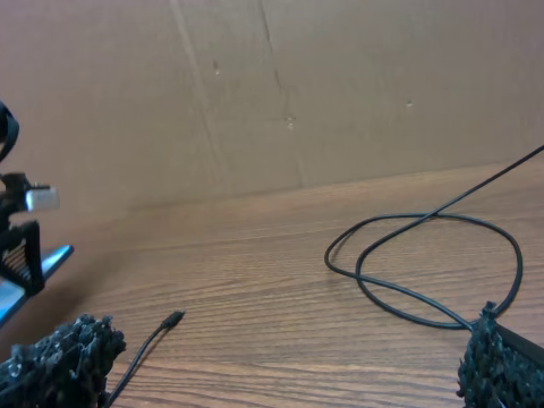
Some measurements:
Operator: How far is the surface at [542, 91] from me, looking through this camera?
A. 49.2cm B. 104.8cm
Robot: A.
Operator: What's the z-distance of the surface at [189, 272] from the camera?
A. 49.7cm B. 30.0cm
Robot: A.
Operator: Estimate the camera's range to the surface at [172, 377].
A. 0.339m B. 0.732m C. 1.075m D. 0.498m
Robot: A.
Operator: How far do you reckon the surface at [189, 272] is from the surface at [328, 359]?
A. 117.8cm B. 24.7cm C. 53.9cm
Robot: B.
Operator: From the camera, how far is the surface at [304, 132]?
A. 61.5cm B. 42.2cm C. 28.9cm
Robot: A.
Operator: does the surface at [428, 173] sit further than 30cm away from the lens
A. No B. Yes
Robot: B.
